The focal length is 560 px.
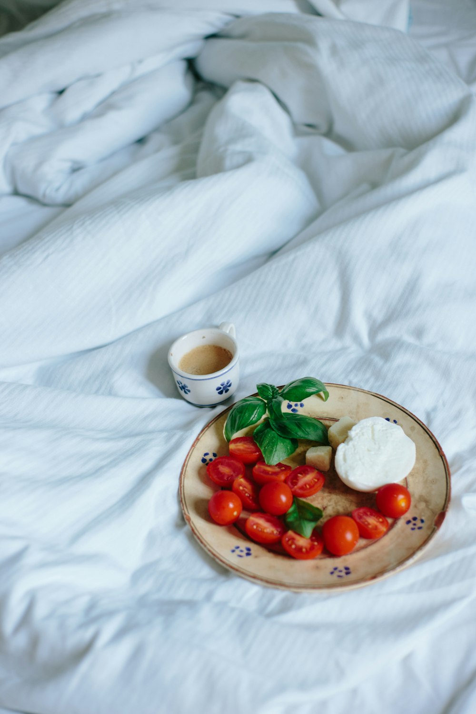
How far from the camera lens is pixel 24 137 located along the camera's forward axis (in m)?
1.27

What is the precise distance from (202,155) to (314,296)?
443 mm

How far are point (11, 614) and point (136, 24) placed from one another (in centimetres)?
128

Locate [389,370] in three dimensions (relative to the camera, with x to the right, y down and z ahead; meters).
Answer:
(0.24, 0.02, 0.90)

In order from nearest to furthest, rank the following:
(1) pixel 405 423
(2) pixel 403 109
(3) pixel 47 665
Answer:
1. (3) pixel 47 665
2. (1) pixel 405 423
3. (2) pixel 403 109

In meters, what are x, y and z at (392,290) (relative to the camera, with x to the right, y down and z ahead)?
(0.27, -0.12, 0.97)

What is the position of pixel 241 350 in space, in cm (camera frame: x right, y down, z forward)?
(1, -1, 99)

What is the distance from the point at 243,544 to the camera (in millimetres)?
693

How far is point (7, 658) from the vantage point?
0.61 metres

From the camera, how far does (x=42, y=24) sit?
1.42 m

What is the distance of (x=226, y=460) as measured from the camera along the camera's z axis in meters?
0.77

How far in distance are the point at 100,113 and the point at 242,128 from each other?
360mm

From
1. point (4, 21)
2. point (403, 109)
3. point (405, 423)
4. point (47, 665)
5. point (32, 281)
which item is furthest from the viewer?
point (4, 21)

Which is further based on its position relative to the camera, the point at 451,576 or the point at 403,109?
the point at 403,109

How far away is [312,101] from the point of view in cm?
125

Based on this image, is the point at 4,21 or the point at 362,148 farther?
the point at 4,21

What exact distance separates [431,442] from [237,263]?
1.70 ft

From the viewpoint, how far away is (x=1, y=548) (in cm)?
66

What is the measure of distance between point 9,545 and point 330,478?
1.37ft

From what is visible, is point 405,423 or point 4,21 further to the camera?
point 4,21

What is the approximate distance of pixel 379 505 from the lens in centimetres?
70

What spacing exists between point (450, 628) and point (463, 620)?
0.7 inches

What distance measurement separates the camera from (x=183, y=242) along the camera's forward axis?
104cm
